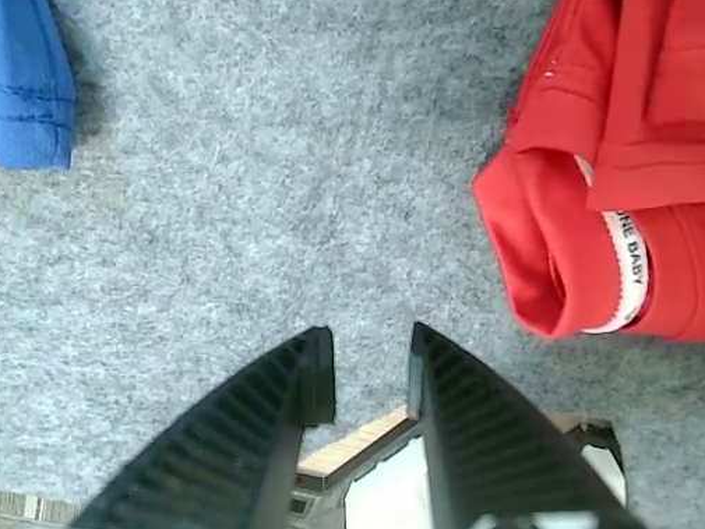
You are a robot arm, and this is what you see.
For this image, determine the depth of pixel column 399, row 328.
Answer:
17.5 centimetres
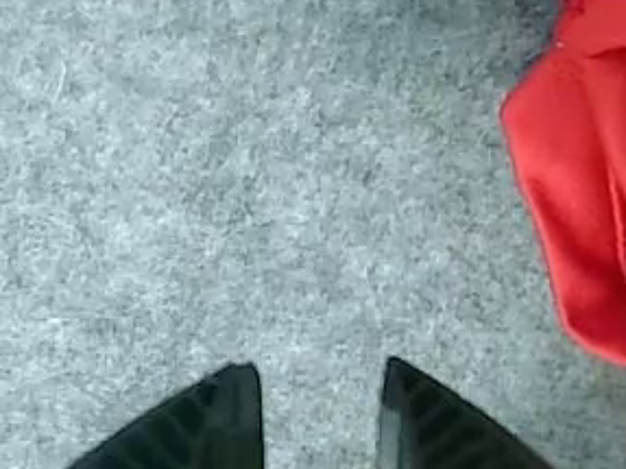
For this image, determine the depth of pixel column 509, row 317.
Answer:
17.1 centimetres
